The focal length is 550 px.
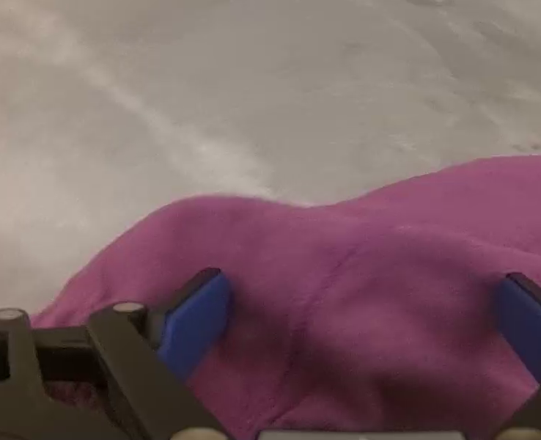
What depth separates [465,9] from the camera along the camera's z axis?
33.3cm

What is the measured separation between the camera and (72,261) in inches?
7.71

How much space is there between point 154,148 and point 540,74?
0.774ft

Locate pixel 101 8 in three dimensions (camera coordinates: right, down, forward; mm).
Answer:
(-99, -115, 283)

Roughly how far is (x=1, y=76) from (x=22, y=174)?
66mm

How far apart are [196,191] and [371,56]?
13.2 centimetres

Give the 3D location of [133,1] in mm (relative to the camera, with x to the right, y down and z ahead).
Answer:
(-82, -121, 290)

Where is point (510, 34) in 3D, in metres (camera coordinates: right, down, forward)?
(0.158, -0.123, 0.325)

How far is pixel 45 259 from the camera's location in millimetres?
194

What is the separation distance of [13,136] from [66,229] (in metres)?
0.057

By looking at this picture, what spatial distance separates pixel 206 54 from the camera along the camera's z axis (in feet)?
0.885

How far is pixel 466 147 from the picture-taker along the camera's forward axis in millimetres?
256

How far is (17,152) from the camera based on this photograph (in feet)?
0.721

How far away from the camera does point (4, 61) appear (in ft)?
0.820

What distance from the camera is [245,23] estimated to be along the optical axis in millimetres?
290

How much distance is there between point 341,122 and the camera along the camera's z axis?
0.832 feet

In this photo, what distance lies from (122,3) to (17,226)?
0.153 metres

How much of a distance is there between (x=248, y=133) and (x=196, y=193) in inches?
1.60
